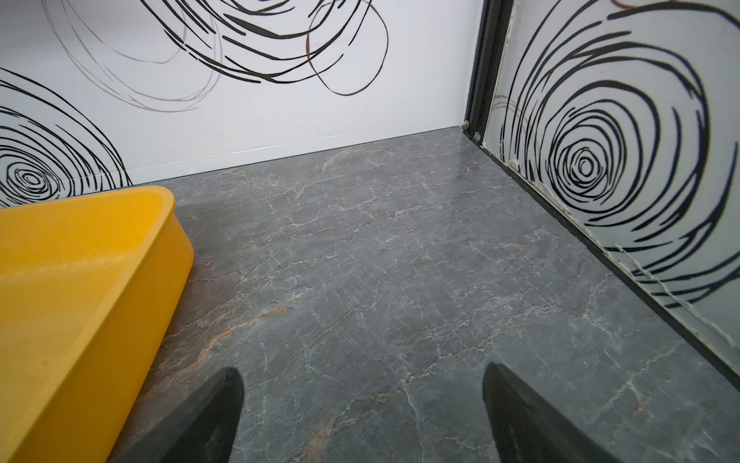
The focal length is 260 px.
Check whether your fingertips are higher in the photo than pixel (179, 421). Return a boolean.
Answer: True.
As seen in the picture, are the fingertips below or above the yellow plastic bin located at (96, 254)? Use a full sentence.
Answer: In the picture, the fingertips are below the yellow plastic bin located at (96, 254).
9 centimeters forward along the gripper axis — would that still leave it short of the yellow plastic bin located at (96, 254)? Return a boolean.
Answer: True
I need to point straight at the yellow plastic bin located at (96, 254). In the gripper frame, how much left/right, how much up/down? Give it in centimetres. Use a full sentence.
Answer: It's 28.2 centimeters left and 6.0 centimeters down in the gripper's frame.
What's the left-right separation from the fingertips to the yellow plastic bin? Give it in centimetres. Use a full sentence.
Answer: Relative to the jaws, the side-to-side position of the yellow plastic bin is 28.2 centimeters left.
